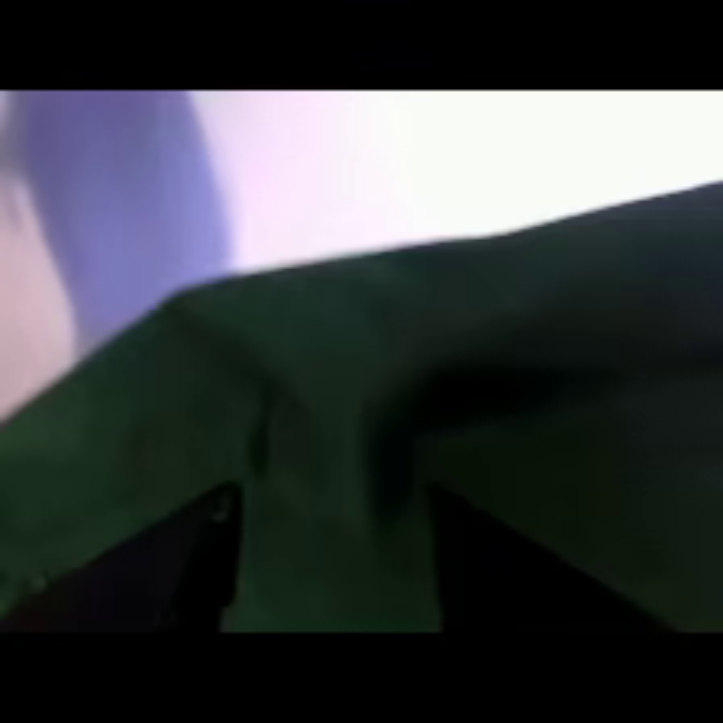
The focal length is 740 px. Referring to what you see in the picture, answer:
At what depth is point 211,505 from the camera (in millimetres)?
148

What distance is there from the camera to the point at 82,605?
0.105 meters

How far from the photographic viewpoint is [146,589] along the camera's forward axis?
0.113m

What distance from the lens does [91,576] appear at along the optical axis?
11.5cm

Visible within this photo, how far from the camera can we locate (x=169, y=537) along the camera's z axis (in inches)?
5.19

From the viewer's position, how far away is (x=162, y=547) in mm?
127
